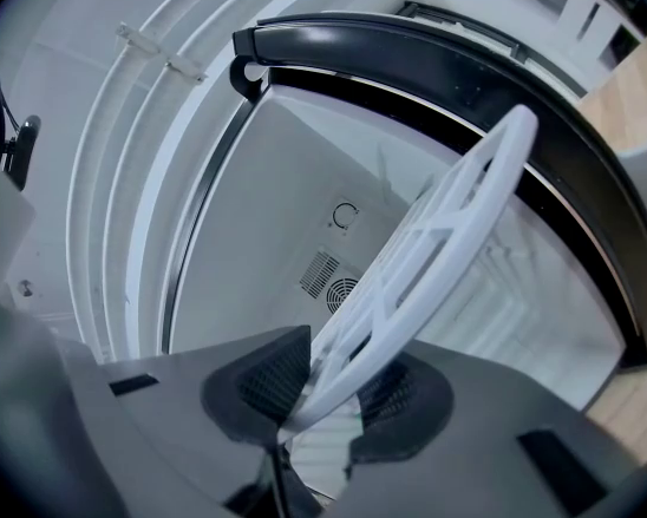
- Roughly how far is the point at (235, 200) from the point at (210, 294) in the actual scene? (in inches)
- approximately 5.3in
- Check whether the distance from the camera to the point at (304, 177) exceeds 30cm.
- no
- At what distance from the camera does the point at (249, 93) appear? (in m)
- approximately 0.112m
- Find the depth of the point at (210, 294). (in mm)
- approximately 214mm
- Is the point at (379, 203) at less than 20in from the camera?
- yes
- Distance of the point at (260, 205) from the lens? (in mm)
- approximately 191mm
